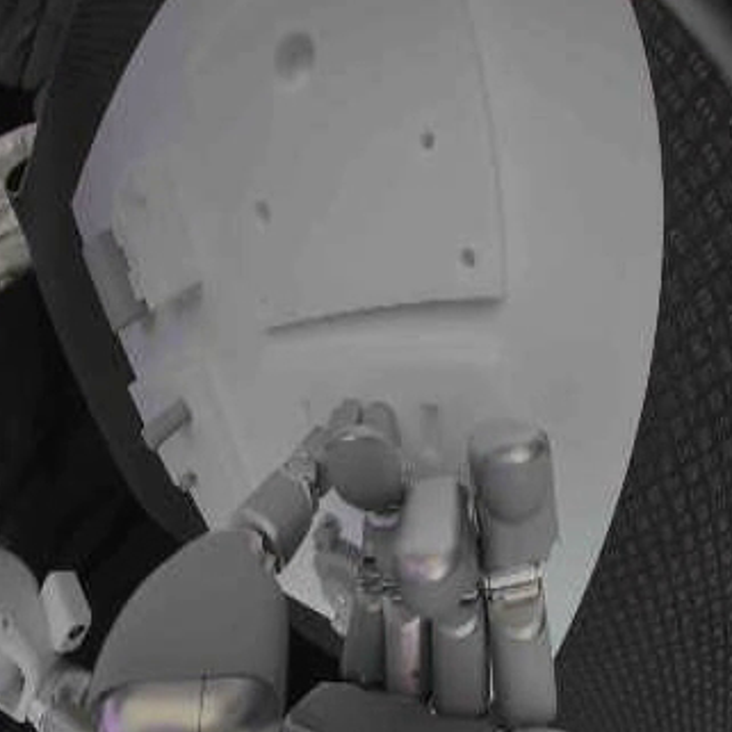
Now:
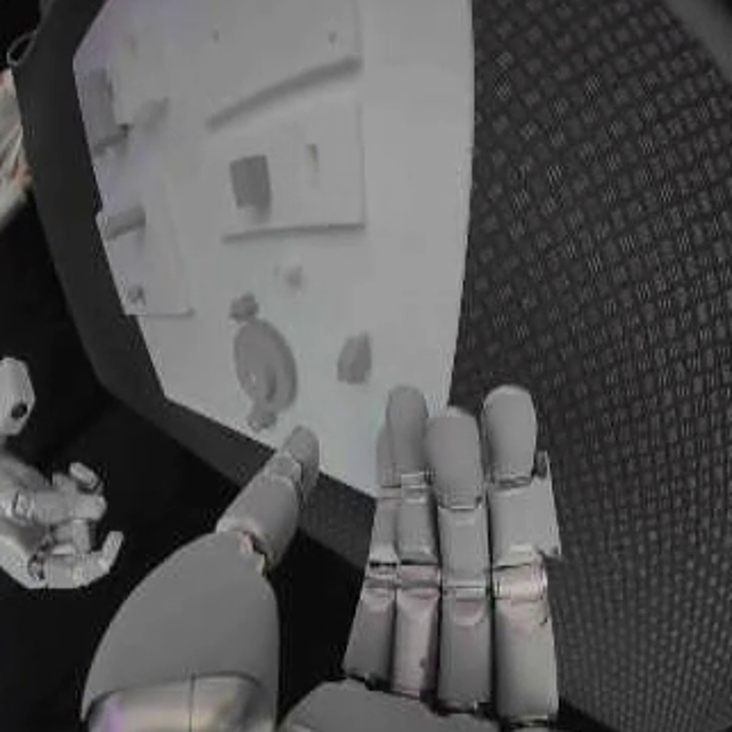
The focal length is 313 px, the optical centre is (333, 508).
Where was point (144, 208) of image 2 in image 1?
[190, 406]
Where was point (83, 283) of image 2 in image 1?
[119, 429]
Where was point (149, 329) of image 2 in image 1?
[201, 499]
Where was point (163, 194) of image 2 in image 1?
[209, 393]
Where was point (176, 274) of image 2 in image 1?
[236, 477]
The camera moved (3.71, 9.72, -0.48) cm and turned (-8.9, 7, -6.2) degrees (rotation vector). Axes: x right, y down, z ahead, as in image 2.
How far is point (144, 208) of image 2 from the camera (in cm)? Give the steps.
Match in image 1: (190, 406)
Lens distortion: too large to triangulate
Depth by eye ~ 18.5 cm
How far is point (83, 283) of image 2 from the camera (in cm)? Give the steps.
Match in image 1: (119, 429)
Lens distortion: too large to triangulate
Depth by eye ~ 37.3 cm
